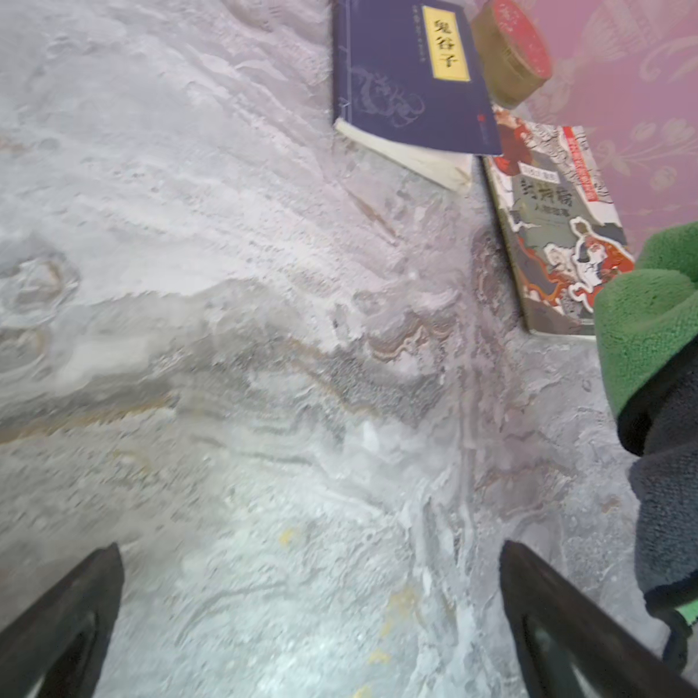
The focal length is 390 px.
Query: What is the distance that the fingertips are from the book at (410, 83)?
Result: 0.335 metres.
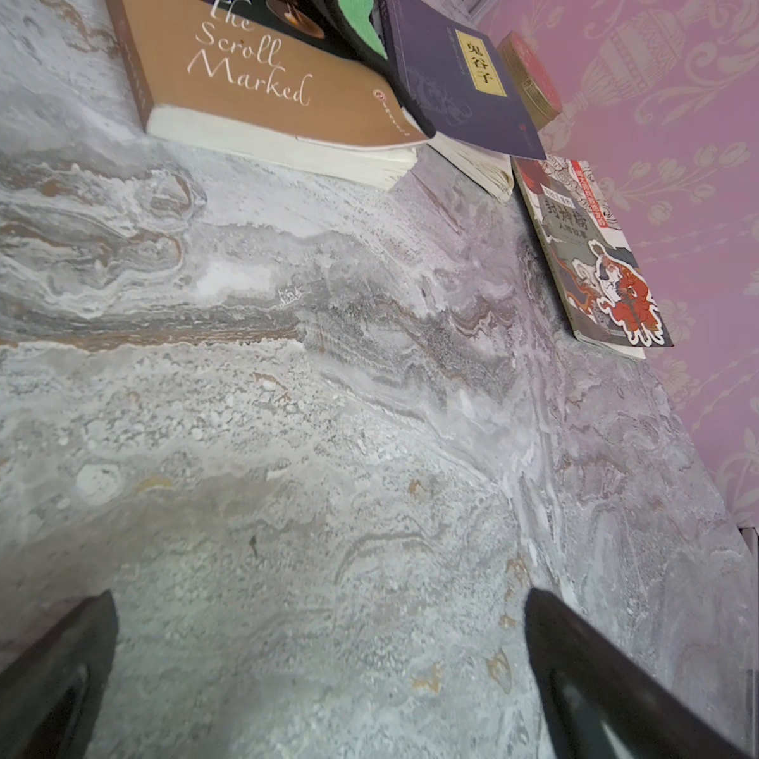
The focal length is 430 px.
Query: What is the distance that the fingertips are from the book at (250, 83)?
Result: 0.191 metres.
